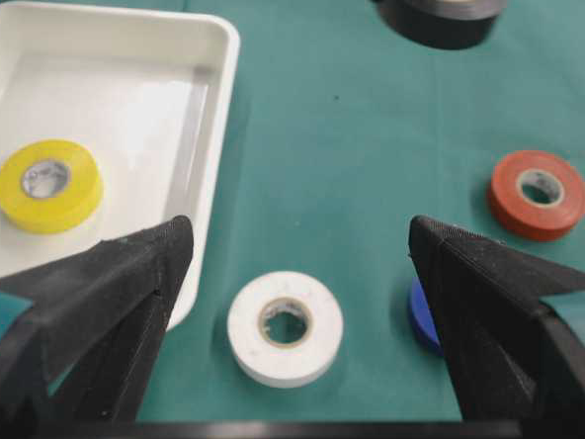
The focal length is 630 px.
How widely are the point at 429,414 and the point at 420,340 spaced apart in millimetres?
50

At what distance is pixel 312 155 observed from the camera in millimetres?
514

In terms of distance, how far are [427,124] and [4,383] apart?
486 mm

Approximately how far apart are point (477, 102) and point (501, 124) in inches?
1.16

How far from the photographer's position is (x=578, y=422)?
8.5cm

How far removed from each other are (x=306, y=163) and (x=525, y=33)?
0.269 m

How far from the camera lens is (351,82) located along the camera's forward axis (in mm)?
558

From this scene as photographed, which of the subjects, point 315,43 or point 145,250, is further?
point 315,43

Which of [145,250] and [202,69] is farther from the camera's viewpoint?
[202,69]

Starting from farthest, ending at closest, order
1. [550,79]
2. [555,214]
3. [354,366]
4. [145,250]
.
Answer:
[550,79], [555,214], [354,366], [145,250]

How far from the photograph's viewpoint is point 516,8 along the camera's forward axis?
2.036 ft

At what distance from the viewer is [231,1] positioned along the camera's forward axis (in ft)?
1.986

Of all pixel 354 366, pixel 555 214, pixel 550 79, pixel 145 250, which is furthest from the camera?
pixel 550 79

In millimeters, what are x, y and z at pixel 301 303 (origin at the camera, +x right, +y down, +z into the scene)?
(6, 56, 426)

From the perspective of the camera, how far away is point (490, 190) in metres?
0.488

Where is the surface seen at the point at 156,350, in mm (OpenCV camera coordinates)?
(-31, 30, 144)

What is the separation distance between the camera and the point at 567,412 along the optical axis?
0.285 feet

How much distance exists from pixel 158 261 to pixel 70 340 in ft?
0.136

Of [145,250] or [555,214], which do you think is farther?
[555,214]

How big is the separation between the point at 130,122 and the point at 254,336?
0.222 m

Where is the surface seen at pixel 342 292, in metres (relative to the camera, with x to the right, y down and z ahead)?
(0.036, 0.052, 0.451)

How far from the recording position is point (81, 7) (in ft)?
1.755

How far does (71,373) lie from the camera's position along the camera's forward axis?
0.431 ft
